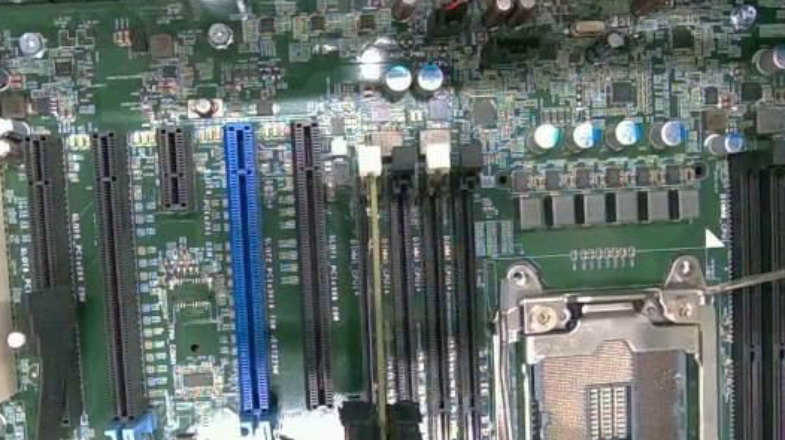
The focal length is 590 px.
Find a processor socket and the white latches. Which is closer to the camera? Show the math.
Processor socket: at (605, 400), depth ≈ 19.4 cm
White latches: at (369, 158), depth ≈ 17.2 cm
Compare the depths: 17.2 < 19.4
Answer: white latches
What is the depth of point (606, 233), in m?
0.193
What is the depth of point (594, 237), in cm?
19.3
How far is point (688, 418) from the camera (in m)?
0.196
